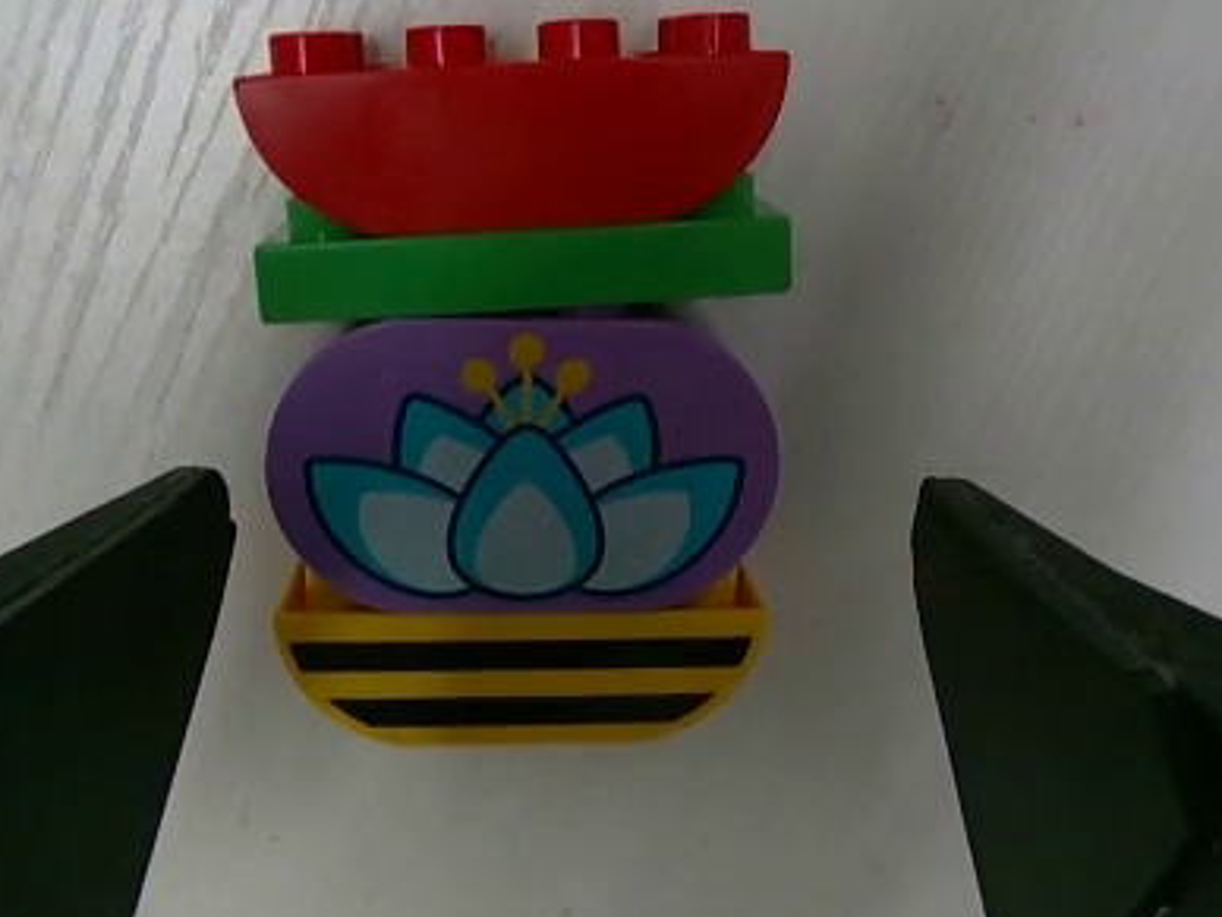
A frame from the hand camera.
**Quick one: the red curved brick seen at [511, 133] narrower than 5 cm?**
yes

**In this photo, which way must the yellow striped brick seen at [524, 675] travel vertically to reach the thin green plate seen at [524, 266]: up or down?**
up

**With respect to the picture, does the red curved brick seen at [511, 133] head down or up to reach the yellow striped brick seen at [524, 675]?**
down

